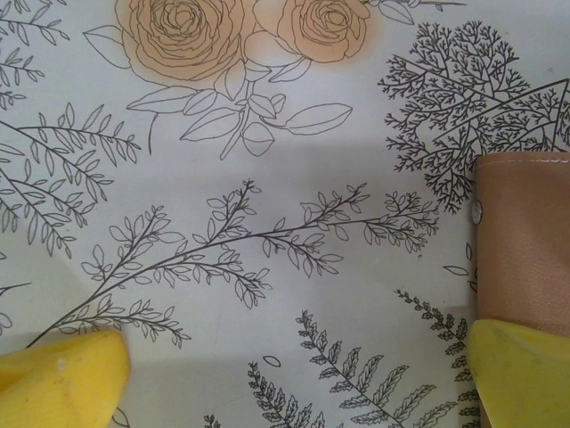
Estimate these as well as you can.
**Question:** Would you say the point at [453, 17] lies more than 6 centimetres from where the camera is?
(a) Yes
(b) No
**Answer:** a

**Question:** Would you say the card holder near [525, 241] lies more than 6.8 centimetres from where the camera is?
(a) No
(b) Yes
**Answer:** b

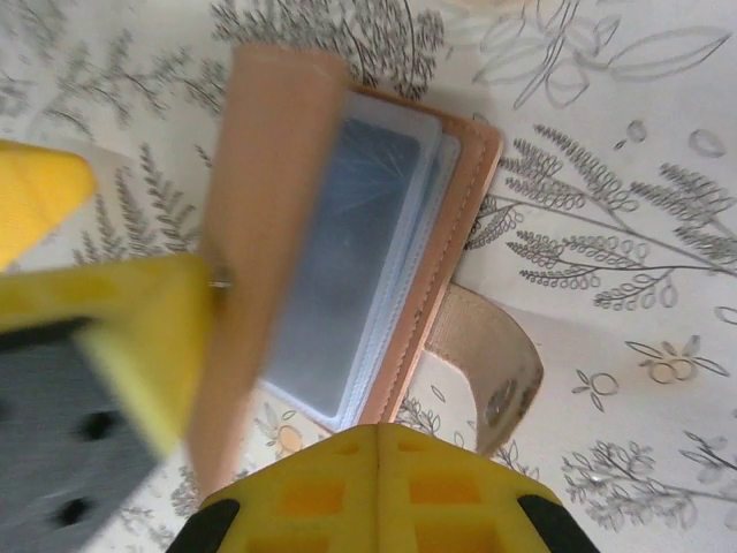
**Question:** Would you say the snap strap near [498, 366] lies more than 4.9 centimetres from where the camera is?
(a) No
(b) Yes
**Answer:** b

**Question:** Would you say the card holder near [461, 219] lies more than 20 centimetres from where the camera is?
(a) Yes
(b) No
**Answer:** b

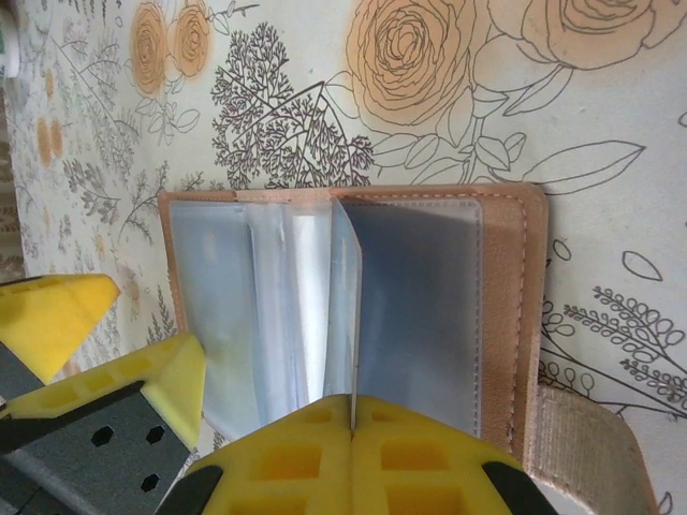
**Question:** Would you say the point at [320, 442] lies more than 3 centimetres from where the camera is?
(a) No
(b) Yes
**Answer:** b

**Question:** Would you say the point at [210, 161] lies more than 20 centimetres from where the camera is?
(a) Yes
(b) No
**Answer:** b

